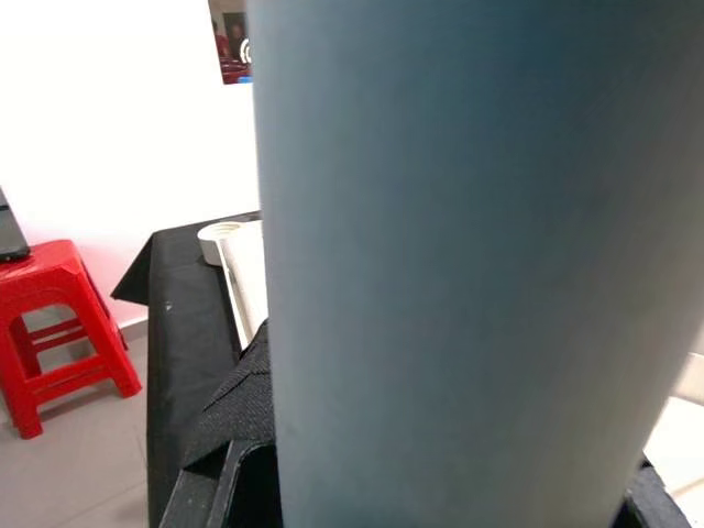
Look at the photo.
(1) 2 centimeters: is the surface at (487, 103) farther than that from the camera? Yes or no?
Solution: yes
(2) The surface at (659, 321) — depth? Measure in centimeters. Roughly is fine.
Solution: Estimated at 5 centimeters.
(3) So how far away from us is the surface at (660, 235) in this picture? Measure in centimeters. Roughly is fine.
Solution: That's 4 centimeters.
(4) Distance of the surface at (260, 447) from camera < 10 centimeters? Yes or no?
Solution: yes
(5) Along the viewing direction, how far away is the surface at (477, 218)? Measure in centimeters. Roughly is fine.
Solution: 4 centimeters or so.
